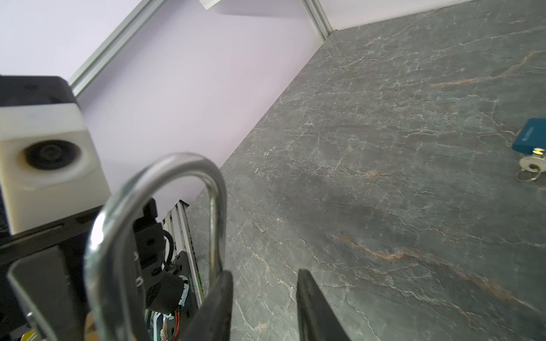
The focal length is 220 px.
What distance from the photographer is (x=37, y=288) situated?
0.338 ft

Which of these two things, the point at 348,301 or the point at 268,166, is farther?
the point at 268,166

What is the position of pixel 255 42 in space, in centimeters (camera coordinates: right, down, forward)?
(-5.4, -37.0, 64.5)

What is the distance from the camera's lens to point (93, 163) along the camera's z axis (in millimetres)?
109

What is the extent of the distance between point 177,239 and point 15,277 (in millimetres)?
513

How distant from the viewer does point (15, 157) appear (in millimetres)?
86

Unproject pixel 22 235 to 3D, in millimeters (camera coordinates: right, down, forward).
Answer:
(-145, 35, 121)

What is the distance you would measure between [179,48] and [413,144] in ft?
1.90

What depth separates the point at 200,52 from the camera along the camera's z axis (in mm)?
581

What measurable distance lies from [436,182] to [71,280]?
34.6 centimetres

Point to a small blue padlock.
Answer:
[542,136]

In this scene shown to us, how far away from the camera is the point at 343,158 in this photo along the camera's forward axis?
1.249 ft

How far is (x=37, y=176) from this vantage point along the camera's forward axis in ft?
0.32

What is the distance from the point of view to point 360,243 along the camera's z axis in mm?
289

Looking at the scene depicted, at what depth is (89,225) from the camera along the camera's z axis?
13.6cm

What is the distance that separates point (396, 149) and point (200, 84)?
1.724 ft

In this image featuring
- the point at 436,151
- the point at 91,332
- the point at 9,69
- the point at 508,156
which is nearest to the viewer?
the point at 91,332
